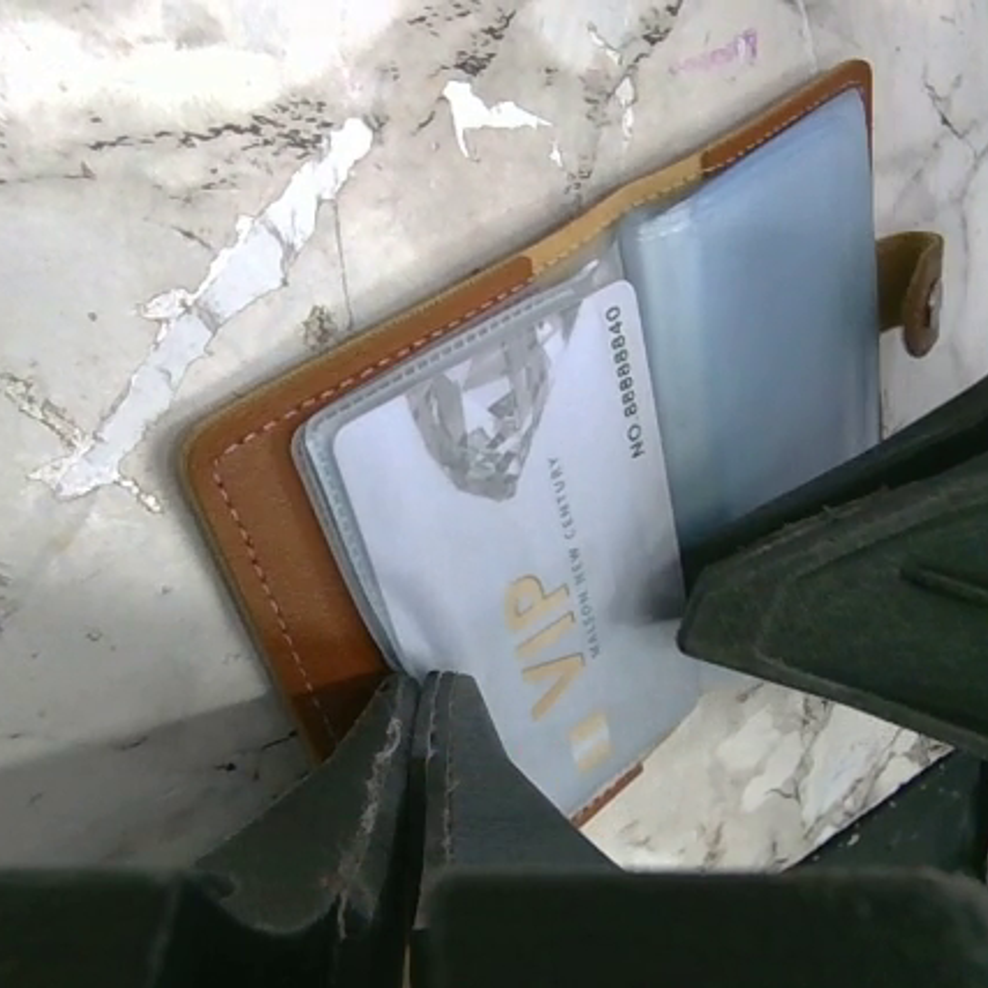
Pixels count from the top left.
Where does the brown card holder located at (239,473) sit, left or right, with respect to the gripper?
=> The brown card holder located at (239,473)? left.
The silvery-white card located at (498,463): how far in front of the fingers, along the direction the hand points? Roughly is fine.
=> Approx. 2 cm.
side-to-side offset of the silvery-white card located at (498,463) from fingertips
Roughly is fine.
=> I'd say 1 cm right.
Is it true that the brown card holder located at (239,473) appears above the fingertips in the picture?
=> Yes.
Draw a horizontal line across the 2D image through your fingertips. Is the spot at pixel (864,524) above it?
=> Yes.
